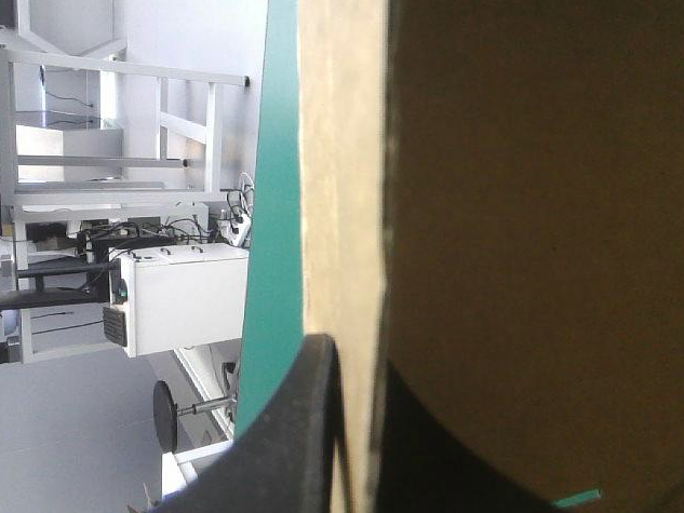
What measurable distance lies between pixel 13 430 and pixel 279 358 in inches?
125.25

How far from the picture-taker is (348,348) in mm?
105

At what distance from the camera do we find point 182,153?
316.9 centimetres

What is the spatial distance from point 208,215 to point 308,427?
278.9 centimetres

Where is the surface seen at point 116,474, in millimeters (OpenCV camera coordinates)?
(-1238, 1195, 3014)

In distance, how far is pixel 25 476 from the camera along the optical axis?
9.417 feet

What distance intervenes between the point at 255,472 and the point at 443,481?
23mm

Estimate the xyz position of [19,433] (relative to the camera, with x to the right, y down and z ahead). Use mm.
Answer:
(-1791, 985, 3042)

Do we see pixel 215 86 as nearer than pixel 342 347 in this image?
No

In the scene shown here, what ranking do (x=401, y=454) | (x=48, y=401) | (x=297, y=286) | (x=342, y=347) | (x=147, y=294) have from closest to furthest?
(x=401, y=454) < (x=342, y=347) < (x=297, y=286) < (x=147, y=294) < (x=48, y=401)

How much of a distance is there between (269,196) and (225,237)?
2164 millimetres

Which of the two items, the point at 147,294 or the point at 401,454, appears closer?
the point at 401,454

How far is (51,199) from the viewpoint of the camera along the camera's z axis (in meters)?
2.47

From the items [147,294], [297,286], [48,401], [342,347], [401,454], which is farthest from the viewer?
[48,401]

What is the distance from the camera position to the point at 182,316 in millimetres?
2337

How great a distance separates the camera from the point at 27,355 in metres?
2.71

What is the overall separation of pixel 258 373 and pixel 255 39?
1.99 meters

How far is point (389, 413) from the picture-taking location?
84 millimetres

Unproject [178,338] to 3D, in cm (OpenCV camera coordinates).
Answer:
(-71.2, 35.7, 235.5)

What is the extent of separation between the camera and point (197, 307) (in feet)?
7.74

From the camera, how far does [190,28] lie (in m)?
2.83

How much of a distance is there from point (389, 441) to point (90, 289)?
2.82m

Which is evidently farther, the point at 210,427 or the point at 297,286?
the point at 210,427
